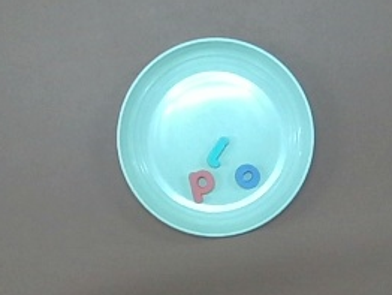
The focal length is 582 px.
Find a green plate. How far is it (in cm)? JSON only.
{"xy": [214, 97], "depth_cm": 59.6}
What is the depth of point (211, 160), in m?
0.602
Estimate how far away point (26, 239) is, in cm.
62.4
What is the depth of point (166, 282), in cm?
62.8
